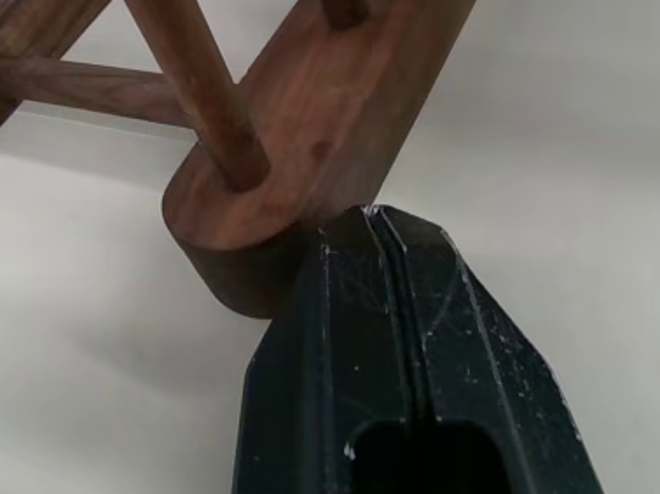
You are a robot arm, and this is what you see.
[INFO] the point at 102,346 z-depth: 12 cm
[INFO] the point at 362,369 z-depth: 6 cm
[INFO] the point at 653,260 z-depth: 11 cm
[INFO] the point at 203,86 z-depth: 9 cm
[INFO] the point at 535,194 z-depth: 12 cm
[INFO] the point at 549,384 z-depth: 7 cm
